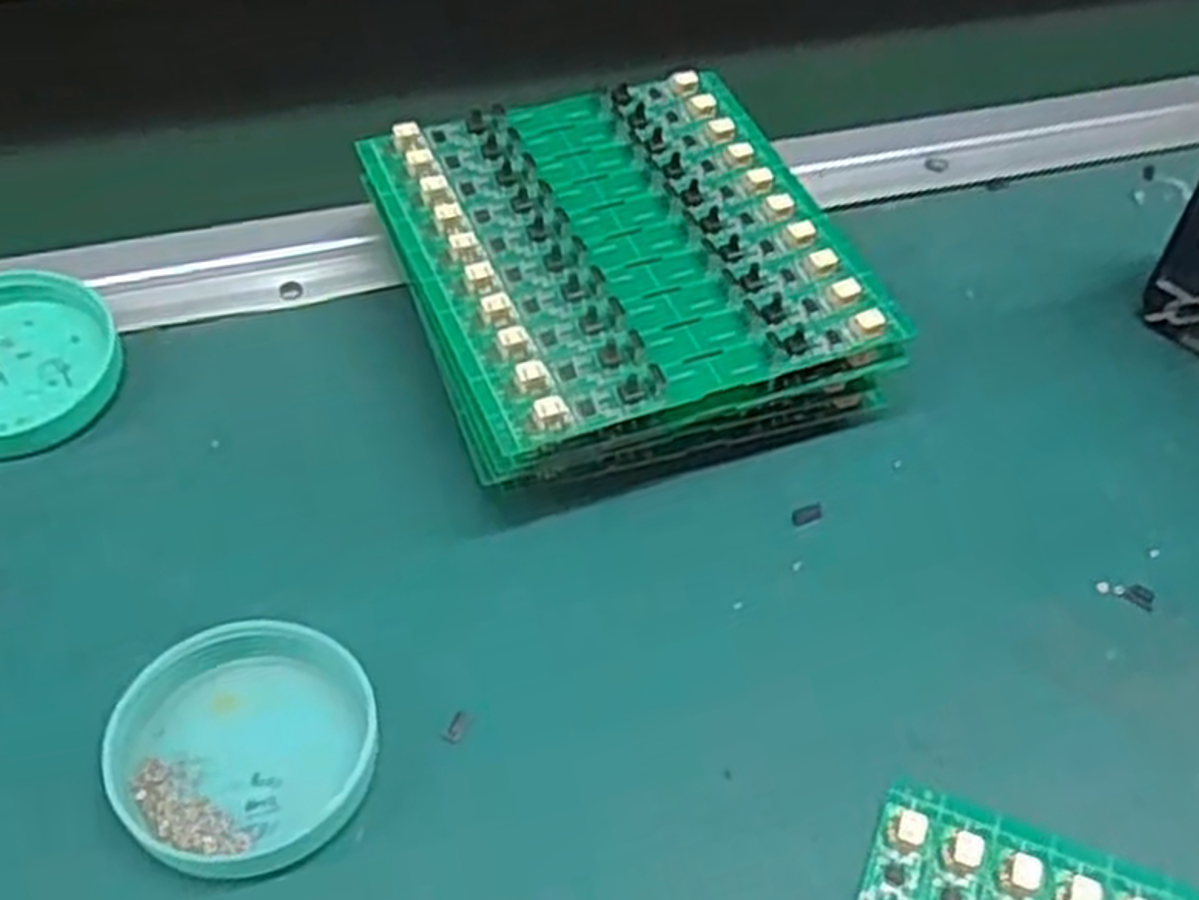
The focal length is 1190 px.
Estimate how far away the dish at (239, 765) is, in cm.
30.4
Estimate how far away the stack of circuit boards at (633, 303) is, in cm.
39.7
